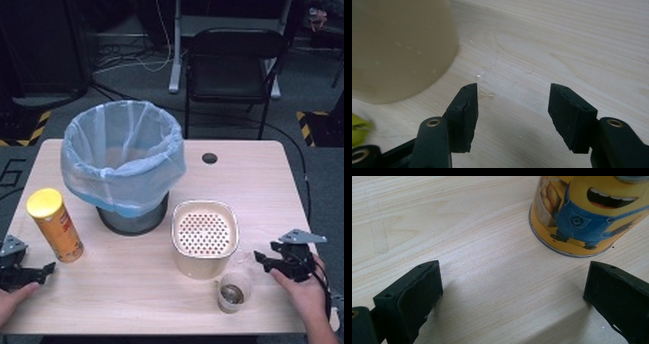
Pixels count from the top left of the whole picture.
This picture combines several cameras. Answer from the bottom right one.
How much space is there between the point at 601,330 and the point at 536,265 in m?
0.054

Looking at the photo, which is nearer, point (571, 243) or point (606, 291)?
point (606, 291)

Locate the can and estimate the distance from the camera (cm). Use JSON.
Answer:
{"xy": [589, 210], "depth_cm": 7.2}

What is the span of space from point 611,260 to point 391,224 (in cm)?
17.1

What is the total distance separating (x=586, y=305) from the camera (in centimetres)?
9.5

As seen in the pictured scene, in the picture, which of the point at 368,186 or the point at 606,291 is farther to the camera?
the point at 368,186

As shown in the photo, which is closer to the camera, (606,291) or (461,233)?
(606,291)

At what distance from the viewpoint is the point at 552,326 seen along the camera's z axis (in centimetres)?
8.9

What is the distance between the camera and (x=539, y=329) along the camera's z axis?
0.088 metres

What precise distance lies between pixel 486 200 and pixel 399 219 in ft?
0.242

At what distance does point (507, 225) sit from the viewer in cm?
12.2

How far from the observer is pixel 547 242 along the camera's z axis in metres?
0.109

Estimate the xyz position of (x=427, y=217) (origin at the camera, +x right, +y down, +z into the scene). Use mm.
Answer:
(-61, -35, 125)

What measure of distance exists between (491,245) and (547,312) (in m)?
0.059

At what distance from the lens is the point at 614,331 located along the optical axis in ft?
0.290

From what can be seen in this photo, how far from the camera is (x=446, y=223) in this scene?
0.402 feet

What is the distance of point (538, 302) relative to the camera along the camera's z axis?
0.312 ft

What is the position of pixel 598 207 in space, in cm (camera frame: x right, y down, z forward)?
(4.5, -2.4, 6.9)
